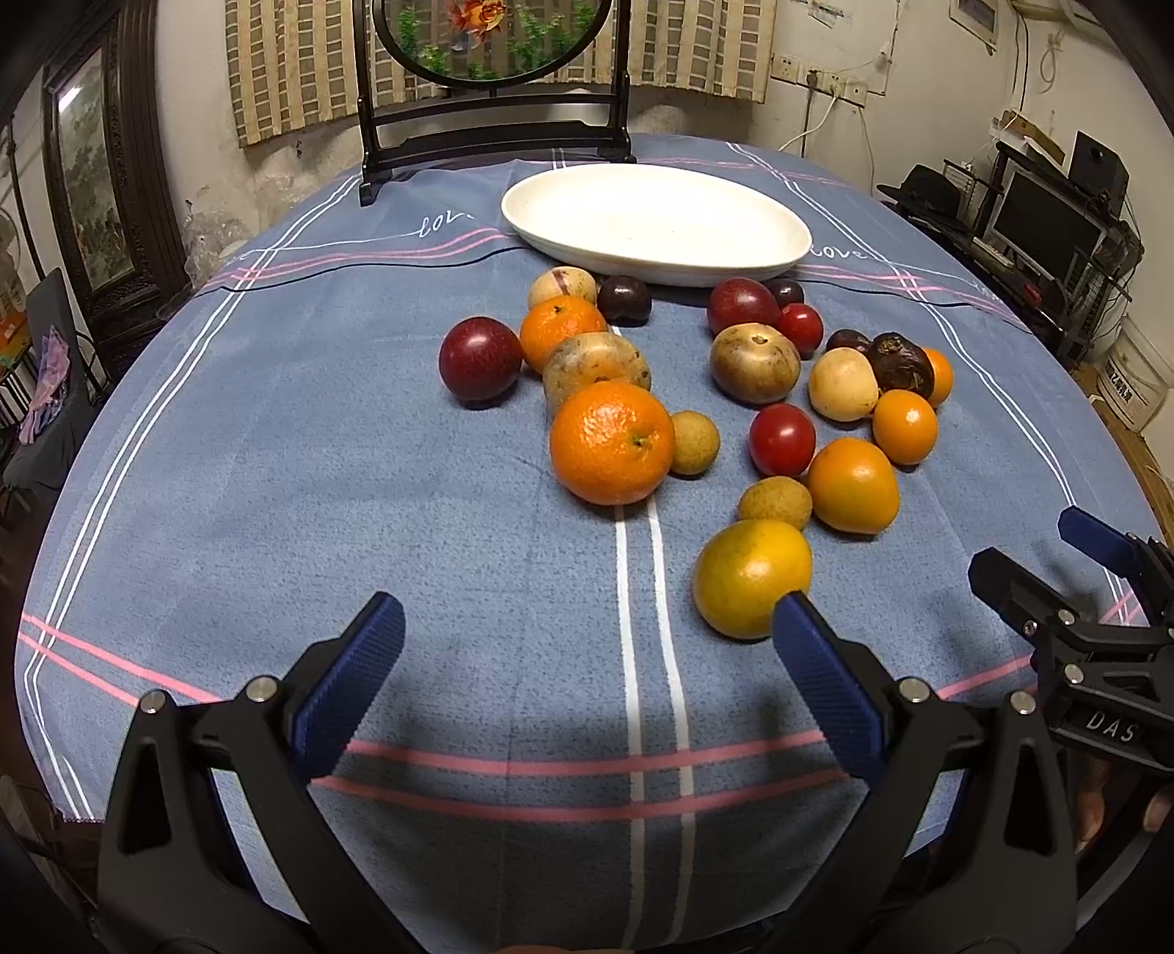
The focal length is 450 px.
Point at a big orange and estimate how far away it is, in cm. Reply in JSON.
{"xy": [850, 475], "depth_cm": 15.2}
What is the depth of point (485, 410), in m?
0.208
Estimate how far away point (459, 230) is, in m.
0.325
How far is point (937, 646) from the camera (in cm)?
12.7
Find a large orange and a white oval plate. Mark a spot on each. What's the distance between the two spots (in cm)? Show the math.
Large orange: at (609, 432), depth ~ 15.0 cm
White oval plate: at (654, 223), depth ~ 35.5 cm
Offset in the image plane ~ 20.9 cm
Depth offset = 35.5 - 15.0 = 20.5 cm
Straight-line distance = sqrt(offset in the image plane**2 + depth offset**2) = sqrt(20.9**2 + 20.5**2) = 29.3 cm
